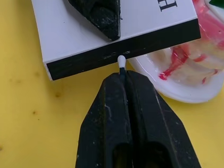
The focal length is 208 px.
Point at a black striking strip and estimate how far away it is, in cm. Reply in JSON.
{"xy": [148, 44], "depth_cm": 10.8}
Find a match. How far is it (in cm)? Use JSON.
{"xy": [121, 61], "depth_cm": 11.0}
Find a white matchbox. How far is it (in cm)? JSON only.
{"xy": [140, 17], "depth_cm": 10.6}
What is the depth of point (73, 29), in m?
0.11
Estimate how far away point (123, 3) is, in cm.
10.8
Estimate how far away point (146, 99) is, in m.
0.07
